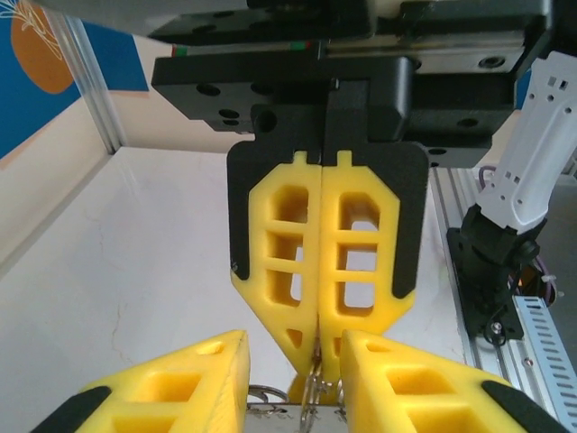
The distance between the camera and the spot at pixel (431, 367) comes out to 2.8 in.
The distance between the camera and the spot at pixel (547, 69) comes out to 12.8 in.
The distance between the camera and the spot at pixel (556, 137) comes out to 13.6 in.
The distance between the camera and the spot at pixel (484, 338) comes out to 18.5 in.
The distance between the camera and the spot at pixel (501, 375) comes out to 17.2 in.
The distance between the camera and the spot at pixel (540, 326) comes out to 18.9 in.
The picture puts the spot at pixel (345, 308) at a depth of 3.9 in.
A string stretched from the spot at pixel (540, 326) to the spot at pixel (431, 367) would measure 20.9 in.
